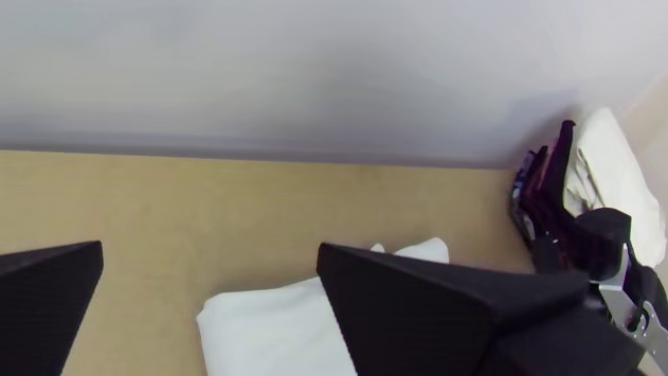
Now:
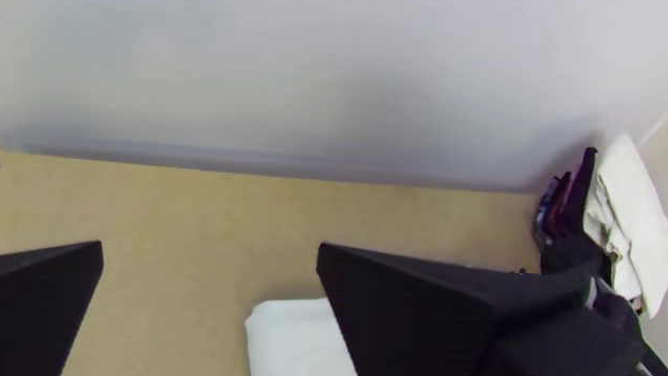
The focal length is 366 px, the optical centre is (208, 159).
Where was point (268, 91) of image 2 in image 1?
[213, 68]
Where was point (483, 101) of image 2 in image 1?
[451, 72]
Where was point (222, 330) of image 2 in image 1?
[174, 327]
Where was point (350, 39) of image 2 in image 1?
[299, 7]
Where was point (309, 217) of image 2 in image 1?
[264, 202]
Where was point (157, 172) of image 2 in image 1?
[100, 160]
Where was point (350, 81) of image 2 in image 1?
[303, 53]
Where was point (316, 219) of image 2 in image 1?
[272, 204]
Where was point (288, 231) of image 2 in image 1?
[242, 217]
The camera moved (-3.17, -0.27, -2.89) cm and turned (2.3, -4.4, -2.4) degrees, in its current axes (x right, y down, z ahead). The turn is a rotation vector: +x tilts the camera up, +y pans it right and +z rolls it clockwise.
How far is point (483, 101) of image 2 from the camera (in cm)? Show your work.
In image 1: (451, 72)
Lens distortion: too large to triangulate
Estimated depth ≈ 40.8 cm
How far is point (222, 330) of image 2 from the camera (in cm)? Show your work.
In image 1: (174, 327)
Lens distortion: too large to triangulate
Estimated depth ≈ 36.5 cm
